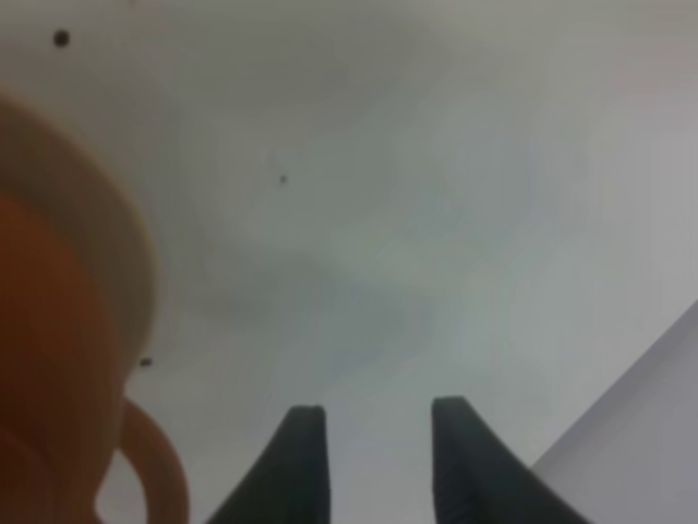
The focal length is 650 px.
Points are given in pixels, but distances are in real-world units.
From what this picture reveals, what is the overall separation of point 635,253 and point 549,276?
2.20 inches

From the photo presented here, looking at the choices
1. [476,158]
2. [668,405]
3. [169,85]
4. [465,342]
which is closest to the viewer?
[169,85]

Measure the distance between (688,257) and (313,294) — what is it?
0.215 m

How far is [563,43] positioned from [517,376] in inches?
5.97

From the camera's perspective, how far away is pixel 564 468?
33.0 centimetres

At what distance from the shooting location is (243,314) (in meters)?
0.188

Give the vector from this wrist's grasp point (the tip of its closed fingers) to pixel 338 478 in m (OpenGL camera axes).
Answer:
(-0.008, -0.053, -0.139)

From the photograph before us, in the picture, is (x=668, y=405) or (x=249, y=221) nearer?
(x=249, y=221)

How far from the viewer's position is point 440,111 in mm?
183

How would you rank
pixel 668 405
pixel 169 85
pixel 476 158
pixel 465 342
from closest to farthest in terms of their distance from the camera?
pixel 169 85 < pixel 476 158 < pixel 465 342 < pixel 668 405

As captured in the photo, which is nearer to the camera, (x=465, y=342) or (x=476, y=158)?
(x=476, y=158)

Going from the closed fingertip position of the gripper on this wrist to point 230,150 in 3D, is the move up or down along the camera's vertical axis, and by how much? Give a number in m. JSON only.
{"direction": "up", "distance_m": 0.058}

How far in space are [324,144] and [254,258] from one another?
0.118 feet

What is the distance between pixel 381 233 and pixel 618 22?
95 millimetres

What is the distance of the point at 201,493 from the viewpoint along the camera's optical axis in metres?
0.220

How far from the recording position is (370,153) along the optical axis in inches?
7.00

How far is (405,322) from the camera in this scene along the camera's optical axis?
0.749 ft

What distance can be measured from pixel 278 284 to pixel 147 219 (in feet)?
0.152

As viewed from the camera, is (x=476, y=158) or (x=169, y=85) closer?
(x=169, y=85)

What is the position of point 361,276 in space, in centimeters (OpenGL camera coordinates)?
(0.5, -0.3, -20.5)

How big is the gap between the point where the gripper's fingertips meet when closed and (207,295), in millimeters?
74

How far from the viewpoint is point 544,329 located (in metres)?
0.282

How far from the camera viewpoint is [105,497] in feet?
0.651

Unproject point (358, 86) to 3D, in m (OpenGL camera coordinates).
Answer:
(0.003, 0.044, -0.163)

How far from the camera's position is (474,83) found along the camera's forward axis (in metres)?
0.185

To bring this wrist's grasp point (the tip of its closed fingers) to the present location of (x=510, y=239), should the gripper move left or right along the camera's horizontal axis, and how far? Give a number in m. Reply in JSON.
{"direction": "right", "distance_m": 0.054}

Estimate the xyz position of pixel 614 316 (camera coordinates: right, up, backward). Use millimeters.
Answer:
(125, -23, -309)
